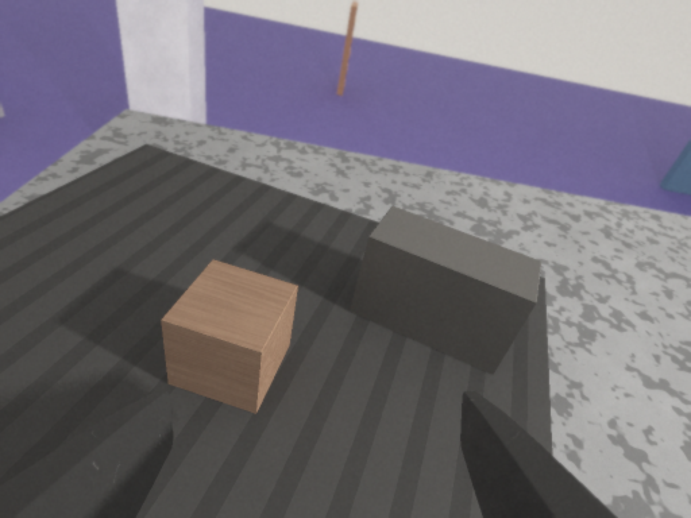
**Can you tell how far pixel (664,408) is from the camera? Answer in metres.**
about 0.234 m

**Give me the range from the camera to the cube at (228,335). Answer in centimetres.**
about 16.9 cm

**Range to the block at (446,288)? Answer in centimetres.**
about 21.4 cm

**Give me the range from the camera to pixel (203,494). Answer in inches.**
about 6.4 in

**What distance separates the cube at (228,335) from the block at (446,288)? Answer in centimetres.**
about 10.4 cm

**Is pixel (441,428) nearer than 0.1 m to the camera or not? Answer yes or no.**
no

